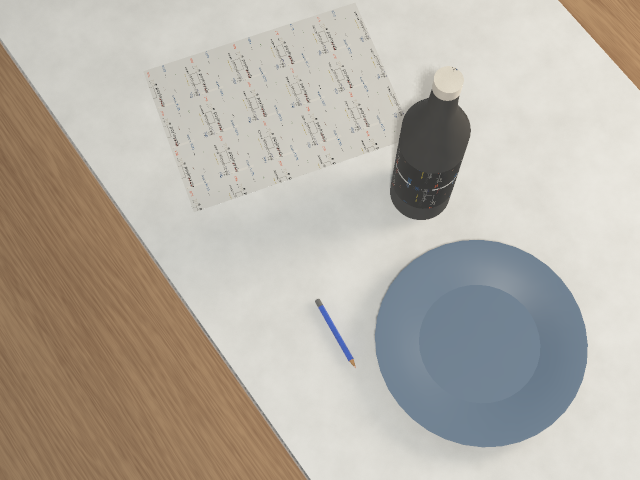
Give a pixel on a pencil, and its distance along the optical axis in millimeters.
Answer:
(335, 332), 1296 millimeters

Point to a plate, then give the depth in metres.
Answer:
(481, 343), 1.295 metres

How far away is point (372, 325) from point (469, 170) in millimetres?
239

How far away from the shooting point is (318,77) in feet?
4.64

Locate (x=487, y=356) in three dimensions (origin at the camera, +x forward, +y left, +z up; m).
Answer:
(1.290, -0.199, -0.139)

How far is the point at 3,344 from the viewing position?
6.642 ft

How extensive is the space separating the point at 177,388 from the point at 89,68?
76.8 centimetres

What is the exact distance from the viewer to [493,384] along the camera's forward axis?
1.28 m

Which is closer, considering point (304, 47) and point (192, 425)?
point (304, 47)

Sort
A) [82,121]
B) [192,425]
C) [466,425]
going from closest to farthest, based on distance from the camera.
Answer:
[466,425]
[82,121]
[192,425]

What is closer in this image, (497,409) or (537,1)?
(497,409)

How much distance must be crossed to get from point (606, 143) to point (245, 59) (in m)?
0.48

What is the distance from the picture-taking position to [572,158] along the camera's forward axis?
1.38m

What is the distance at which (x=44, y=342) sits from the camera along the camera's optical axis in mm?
2026

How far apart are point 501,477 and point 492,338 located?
163 millimetres

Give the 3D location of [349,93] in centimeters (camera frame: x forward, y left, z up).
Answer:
(140.7, -3.8, 19.0)

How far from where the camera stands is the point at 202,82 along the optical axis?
1.41 meters

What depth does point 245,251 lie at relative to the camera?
1335 mm

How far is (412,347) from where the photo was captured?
1290 millimetres
